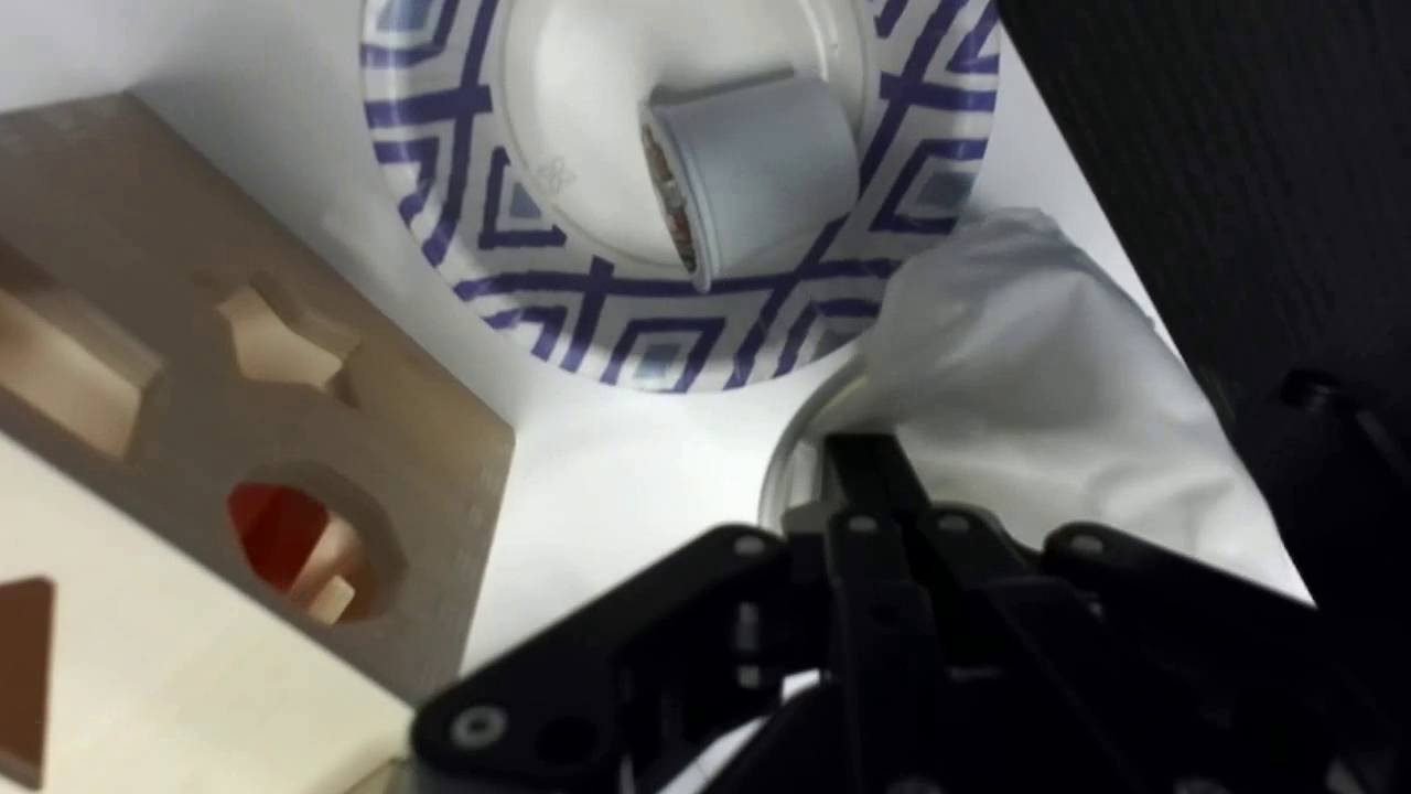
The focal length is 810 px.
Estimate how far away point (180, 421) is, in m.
0.153
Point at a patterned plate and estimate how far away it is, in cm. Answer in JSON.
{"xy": [546, 266], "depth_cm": 22.0}
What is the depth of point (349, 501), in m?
0.182
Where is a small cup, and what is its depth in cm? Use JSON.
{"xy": [752, 150], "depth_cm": 19.3}
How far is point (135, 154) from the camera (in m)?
0.194
